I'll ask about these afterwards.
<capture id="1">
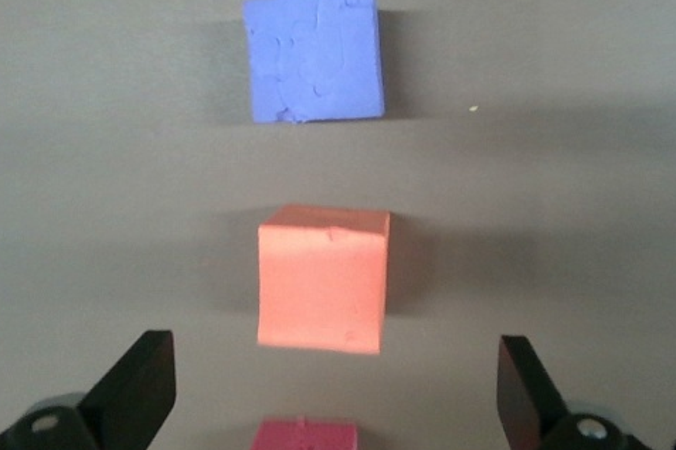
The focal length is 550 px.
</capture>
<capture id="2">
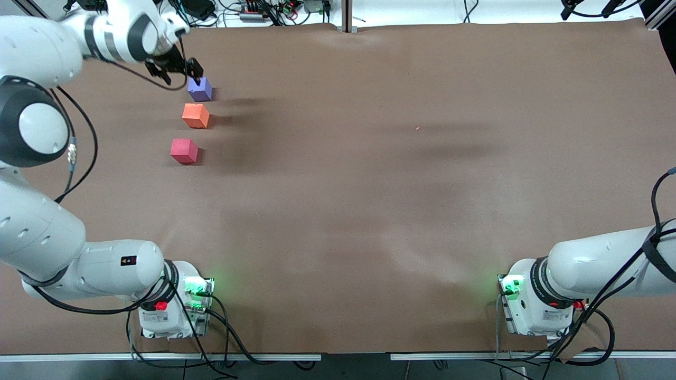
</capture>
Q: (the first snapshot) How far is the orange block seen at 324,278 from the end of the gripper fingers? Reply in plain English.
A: The separation between the fingertips and the orange block seen at 324,278 measures 10.3 centimetres.
